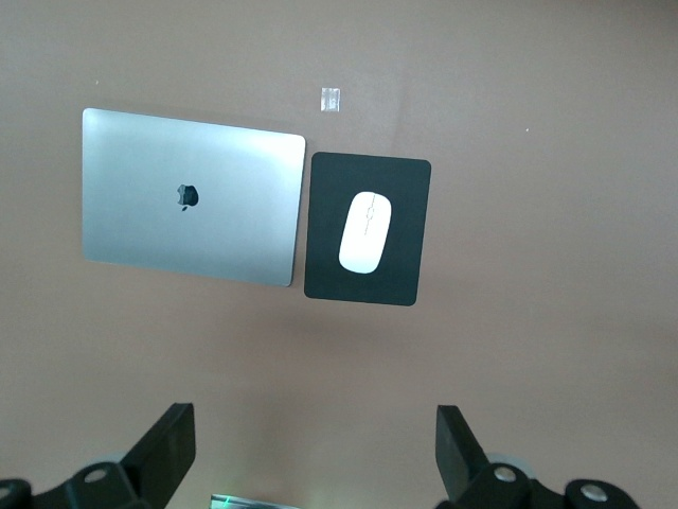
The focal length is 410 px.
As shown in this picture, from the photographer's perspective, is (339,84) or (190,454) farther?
(339,84)

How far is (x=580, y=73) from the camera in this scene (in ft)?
1.73

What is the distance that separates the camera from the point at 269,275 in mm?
587

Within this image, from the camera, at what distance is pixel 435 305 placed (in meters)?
0.60

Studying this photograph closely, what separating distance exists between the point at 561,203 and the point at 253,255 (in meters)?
0.43

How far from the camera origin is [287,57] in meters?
0.53

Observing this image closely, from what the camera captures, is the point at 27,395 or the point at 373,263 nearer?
the point at 373,263

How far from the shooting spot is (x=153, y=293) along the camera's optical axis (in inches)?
23.82

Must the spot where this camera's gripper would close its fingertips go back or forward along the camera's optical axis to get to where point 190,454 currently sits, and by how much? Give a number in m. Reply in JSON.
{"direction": "back", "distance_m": 0.019}

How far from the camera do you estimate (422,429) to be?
63.9 cm

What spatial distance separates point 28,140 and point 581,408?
0.90 meters

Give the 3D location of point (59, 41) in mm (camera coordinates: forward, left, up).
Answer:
(539, 374, 287)

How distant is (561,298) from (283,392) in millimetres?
436

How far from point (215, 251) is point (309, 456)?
1.172ft

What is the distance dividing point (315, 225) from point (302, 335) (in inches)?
6.54

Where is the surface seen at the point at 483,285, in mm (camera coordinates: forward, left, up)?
(588, -203, -38)

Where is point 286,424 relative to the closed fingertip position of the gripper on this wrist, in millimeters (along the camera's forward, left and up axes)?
(479, 77, -198)

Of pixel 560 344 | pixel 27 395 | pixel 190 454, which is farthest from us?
pixel 27 395

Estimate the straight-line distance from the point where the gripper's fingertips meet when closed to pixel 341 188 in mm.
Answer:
431

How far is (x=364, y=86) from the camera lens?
538 mm

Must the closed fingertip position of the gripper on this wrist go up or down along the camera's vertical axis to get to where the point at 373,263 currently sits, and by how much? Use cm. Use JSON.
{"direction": "up", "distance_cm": 5.6}

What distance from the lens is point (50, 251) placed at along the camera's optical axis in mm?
597

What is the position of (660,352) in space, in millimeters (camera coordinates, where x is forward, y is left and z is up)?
(600, -469, -138)

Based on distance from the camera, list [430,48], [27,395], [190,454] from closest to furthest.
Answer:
[190,454] → [430,48] → [27,395]

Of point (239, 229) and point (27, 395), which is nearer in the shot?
point (239, 229)

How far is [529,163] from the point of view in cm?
55.2

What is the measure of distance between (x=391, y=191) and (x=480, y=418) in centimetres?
37.5
